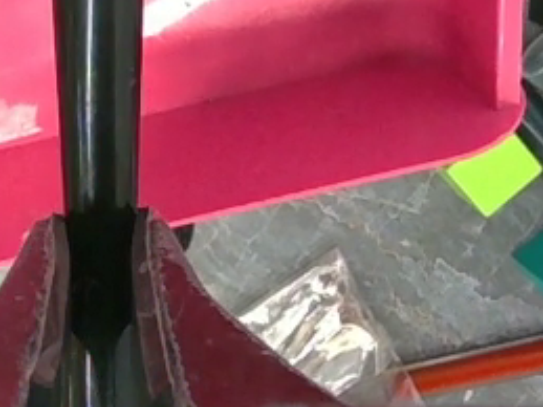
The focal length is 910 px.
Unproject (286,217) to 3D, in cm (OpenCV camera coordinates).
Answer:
(0.4, 0.4, 33.8)

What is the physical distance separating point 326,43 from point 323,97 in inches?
0.56

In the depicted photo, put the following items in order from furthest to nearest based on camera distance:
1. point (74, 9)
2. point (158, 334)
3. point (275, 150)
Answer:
point (275, 150) → point (74, 9) → point (158, 334)

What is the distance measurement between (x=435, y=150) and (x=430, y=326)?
18.6 cm

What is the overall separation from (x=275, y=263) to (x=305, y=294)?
0.015 metres

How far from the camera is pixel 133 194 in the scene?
0.141 meters

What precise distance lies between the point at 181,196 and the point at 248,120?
29mm

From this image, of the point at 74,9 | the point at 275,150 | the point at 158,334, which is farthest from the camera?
the point at 275,150

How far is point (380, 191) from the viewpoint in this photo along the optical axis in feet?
1.123

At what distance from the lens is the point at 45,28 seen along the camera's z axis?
0.194m

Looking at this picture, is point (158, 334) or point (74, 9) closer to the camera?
point (158, 334)

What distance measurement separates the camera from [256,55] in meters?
0.212

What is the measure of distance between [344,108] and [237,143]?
0.084ft

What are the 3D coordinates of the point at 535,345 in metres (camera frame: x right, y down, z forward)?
(0.097, 0.052, 0.369)

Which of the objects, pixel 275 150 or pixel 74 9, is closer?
pixel 74 9

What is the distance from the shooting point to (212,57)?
0.685ft

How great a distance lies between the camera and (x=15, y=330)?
9.4cm

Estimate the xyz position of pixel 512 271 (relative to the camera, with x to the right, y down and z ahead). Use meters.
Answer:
(0.088, 0.025, 0.364)

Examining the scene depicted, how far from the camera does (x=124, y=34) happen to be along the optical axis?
133 millimetres

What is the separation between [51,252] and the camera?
121mm

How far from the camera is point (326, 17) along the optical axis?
0.691ft

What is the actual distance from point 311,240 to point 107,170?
0.211m
